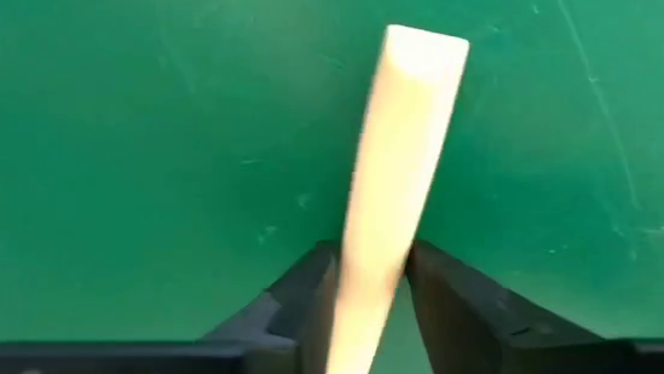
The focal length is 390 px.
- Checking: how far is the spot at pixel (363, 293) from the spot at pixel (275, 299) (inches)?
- 1.2 inches
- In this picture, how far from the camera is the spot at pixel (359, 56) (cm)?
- 9.1 centimeters
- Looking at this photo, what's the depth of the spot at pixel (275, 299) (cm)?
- 7.1 centimeters
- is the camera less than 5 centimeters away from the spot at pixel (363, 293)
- No
